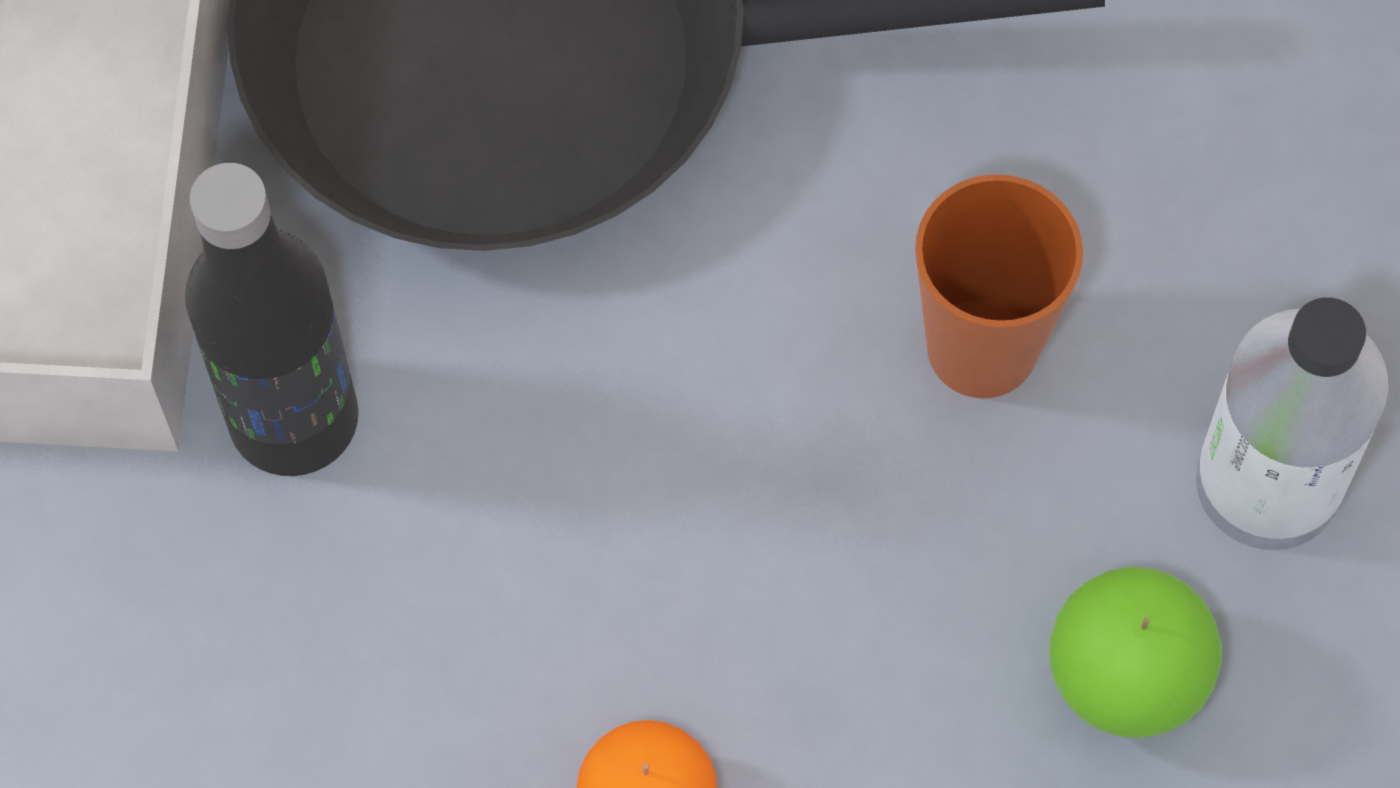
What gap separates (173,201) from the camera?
5.116 ft

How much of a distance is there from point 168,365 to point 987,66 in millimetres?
415

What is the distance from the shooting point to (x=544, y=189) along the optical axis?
1650 millimetres

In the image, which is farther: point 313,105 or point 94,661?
point 313,105

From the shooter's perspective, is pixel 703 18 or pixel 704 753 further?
pixel 703 18

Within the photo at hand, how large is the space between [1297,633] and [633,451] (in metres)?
0.309

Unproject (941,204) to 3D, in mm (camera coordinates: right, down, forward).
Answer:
(105, -82, 1533)

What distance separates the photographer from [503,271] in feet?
5.375

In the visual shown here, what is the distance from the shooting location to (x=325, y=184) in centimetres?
162.3

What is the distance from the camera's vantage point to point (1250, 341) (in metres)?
1.486

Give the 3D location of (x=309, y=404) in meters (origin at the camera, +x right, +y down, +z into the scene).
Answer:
(-0.170, 0.005, 1.533)

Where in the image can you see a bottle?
[1291, 425]

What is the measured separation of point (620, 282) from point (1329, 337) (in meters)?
0.356

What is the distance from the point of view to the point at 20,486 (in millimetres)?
1599

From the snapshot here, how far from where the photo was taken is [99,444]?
5.258 feet

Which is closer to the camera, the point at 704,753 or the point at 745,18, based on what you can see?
the point at 704,753

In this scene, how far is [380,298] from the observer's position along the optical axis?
1633 mm

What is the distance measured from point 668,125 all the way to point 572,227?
0.089 meters
